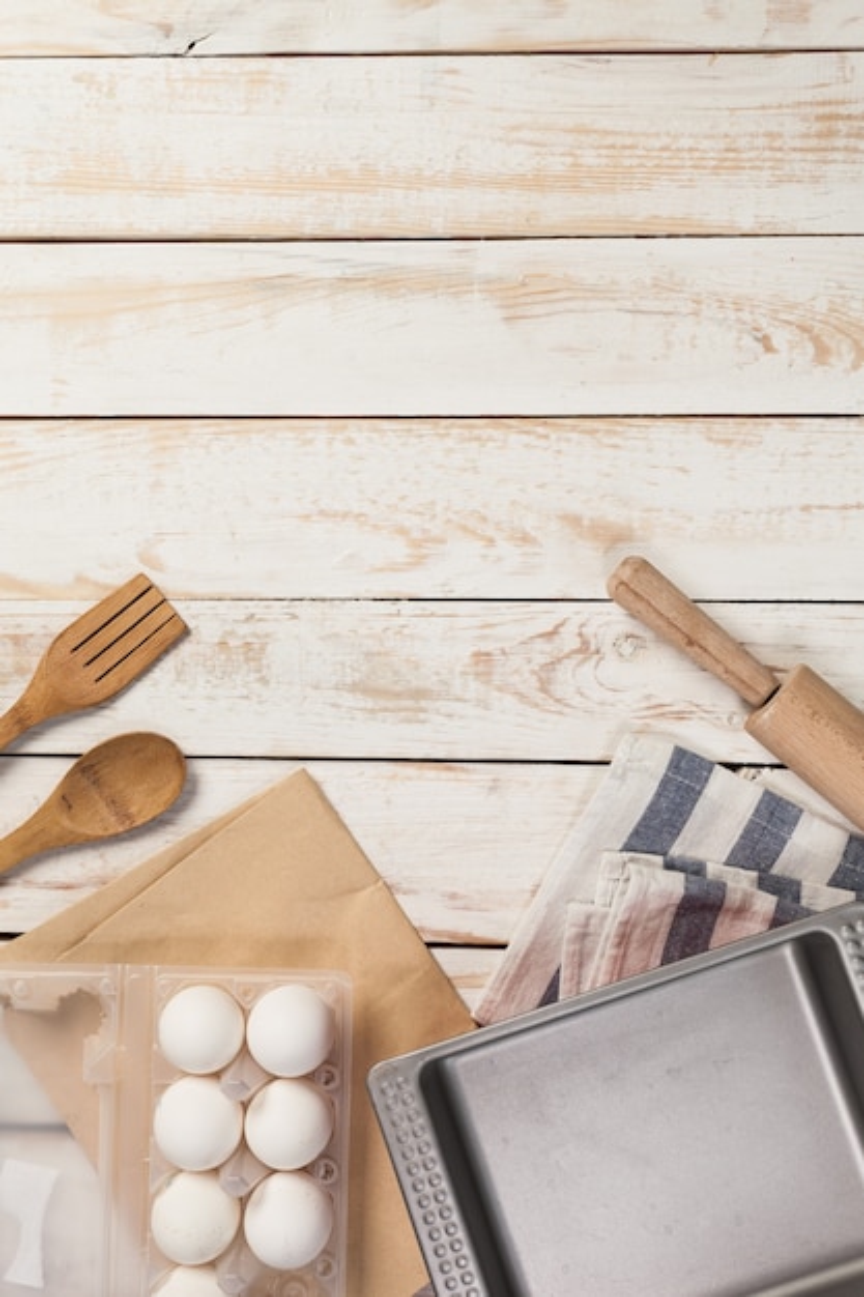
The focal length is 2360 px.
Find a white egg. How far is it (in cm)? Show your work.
Location: (197, 1123)
Endpoints: (189, 1076), (204, 1169)
Span in the image = √((204 − 189)² + (1169 − 1076)²) = 94 px
Real span ≈ 4.5 cm
Depth = focal length × real span ÷ span in the image = 2360 × 4.5 ÷ 94 = 113.0 cm
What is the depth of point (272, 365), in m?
1.207
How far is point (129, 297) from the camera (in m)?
1.209
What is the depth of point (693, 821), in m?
1.200
